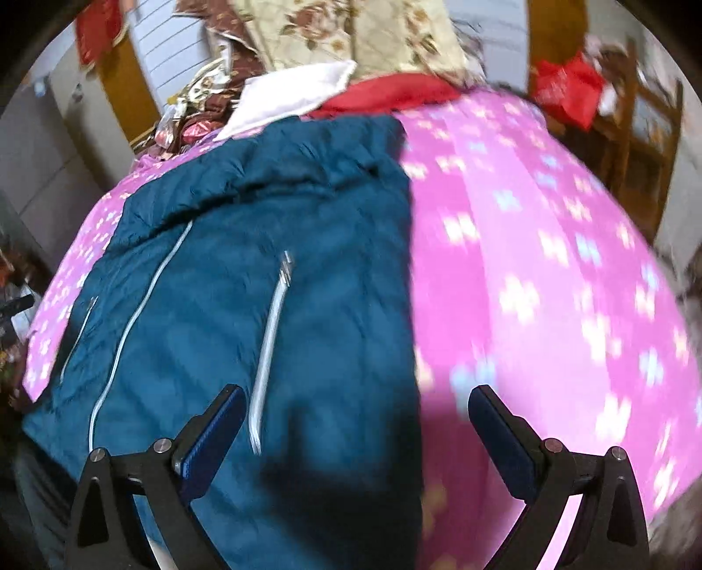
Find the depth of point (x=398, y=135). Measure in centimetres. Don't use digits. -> Thirty-four centimetres.
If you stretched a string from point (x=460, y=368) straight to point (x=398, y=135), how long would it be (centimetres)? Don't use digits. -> Thirty-four centimetres.
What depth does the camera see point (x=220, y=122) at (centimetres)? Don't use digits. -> Seventy-five centimetres.
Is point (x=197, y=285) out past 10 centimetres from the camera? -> Yes.
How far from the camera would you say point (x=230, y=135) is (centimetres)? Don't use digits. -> Sixty-four centimetres.
